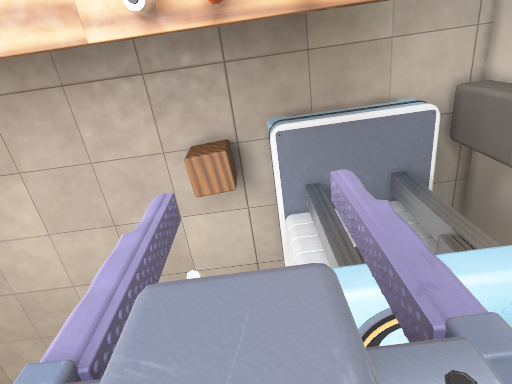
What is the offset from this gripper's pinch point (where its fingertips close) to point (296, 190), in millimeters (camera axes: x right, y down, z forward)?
(144, -8, 956)

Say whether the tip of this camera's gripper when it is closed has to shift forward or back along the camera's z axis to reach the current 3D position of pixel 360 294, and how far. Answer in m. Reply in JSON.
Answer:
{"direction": "forward", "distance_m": 0.147}

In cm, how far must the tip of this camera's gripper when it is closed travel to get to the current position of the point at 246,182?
118.0

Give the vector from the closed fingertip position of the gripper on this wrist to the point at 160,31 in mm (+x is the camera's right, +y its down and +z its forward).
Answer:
(-141, -241, 306)

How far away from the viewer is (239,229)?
1.443 m

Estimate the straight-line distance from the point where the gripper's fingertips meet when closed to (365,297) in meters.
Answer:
0.209

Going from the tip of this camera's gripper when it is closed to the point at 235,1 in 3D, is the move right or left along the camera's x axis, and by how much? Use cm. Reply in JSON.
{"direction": "left", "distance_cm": 2.8}

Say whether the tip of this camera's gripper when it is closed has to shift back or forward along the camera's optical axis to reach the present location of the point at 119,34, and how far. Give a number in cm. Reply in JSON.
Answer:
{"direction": "forward", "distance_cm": 30.6}

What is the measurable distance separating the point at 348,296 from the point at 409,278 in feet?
0.807

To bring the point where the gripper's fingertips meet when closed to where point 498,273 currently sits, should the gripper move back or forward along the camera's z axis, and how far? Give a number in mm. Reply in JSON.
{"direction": "forward", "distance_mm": 145}

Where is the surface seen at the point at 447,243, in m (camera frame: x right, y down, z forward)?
(0.439, 0.118, 0.733)

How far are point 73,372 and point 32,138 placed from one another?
57.17 inches

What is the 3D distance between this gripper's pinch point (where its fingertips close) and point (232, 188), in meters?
1.017

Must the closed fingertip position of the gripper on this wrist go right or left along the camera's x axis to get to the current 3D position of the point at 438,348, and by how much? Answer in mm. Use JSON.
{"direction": "right", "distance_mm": 34}

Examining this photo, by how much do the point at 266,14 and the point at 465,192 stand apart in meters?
1.319

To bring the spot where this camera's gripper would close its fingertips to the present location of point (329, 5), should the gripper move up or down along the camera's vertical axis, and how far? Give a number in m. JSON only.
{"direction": "up", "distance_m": 0.275}

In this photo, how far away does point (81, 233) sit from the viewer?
1428 millimetres

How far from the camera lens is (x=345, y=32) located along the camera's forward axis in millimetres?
1117

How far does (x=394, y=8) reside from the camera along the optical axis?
1091 mm

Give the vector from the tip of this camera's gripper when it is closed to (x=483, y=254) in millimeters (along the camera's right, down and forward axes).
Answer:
(242, 64, 170)
